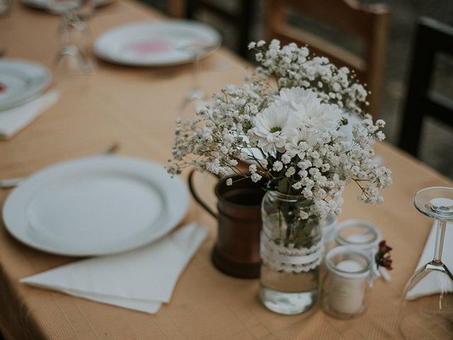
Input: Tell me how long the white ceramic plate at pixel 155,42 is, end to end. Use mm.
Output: 244 mm
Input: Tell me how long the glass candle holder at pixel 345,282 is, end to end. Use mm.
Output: 81 mm
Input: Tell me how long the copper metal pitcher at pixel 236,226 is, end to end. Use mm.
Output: 121 mm
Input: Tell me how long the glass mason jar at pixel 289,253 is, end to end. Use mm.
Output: 132 mm
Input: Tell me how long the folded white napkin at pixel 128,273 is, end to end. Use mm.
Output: 228 mm
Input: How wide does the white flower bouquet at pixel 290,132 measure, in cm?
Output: 21.2 cm
